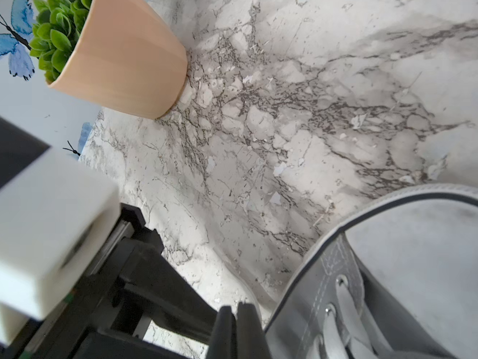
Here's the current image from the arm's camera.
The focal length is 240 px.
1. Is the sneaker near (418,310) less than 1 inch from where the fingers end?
no
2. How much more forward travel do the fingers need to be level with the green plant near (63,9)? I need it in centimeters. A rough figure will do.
23
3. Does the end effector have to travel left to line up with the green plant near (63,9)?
yes
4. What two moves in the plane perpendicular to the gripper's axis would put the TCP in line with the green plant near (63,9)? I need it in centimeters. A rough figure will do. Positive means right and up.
(-17, 12)
